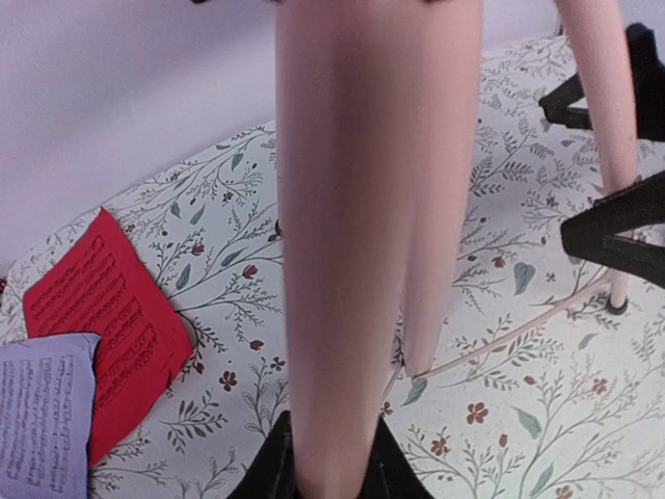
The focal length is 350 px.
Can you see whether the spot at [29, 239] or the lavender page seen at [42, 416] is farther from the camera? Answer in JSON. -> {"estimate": "spot at [29, 239]"}
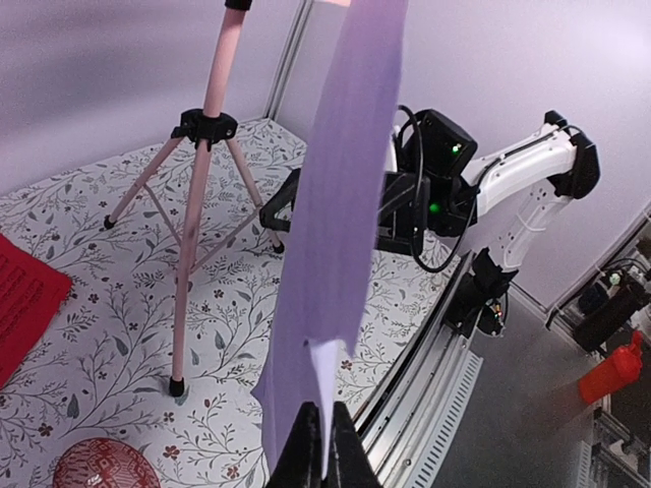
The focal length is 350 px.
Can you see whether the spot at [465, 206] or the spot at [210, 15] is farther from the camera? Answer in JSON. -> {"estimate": "spot at [210, 15]"}
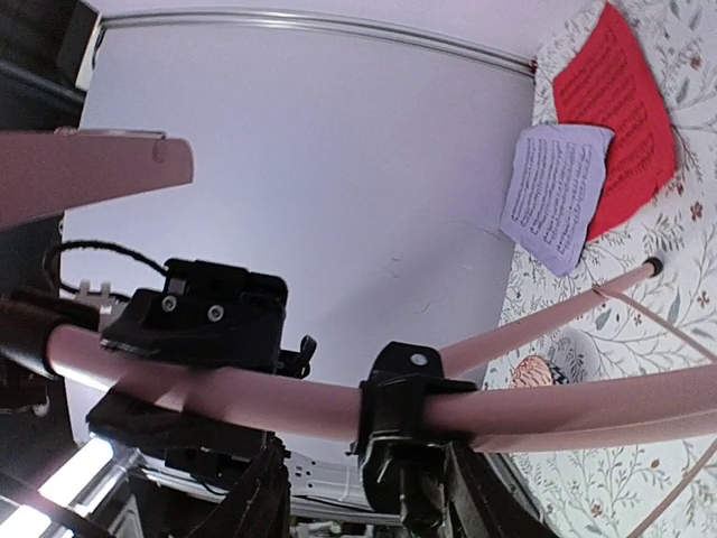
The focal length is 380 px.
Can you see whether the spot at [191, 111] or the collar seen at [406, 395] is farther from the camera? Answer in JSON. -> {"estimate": "spot at [191, 111]"}
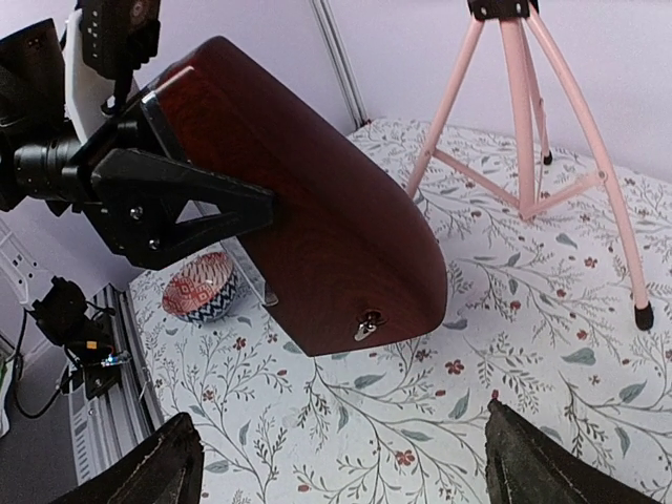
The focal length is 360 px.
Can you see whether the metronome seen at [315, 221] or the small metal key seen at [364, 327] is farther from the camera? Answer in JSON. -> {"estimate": "small metal key"}
